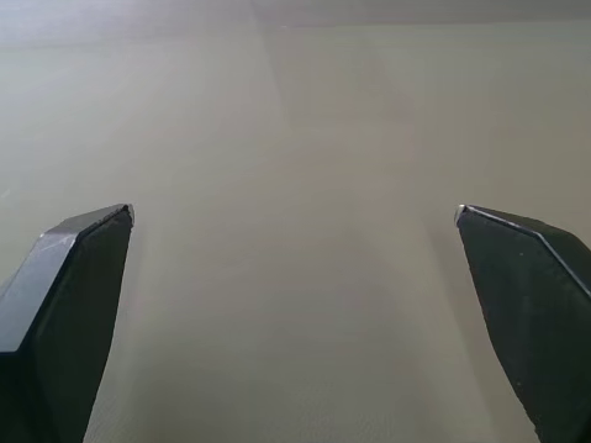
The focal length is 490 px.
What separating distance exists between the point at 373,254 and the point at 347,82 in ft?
0.242

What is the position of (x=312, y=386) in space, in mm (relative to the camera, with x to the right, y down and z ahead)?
(3, 34, 101)

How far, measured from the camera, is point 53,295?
64 mm

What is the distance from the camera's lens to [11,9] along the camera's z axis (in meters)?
0.183

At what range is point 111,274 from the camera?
0.083m

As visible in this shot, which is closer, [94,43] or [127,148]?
[127,148]

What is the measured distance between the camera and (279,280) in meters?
0.116

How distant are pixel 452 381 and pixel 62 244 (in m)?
0.081

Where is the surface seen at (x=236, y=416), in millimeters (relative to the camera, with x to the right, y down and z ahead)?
(-12, 38, 94)

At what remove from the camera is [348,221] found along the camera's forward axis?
130 mm

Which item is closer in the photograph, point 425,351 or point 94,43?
point 425,351

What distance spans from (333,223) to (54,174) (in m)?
0.078

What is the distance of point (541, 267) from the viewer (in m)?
0.078

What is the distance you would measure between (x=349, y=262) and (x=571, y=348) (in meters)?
0.057

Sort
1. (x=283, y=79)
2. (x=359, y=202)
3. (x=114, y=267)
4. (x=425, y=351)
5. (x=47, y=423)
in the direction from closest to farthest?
(x=47, y=423), (x=114, y=267), (x=425, y=351), (x=359, y=202), (x=283, y=79)

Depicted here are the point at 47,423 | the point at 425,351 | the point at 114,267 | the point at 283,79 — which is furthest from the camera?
the point at 283,79

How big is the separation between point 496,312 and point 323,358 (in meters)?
0.036

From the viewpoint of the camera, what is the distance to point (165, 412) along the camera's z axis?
0.292 feet

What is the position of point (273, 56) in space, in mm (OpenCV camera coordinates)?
(-8, -62, 178)

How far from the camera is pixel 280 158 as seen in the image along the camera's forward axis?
0.470 ft

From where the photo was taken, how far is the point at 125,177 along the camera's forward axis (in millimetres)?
132

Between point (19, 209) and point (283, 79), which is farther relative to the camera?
point (283, 79)
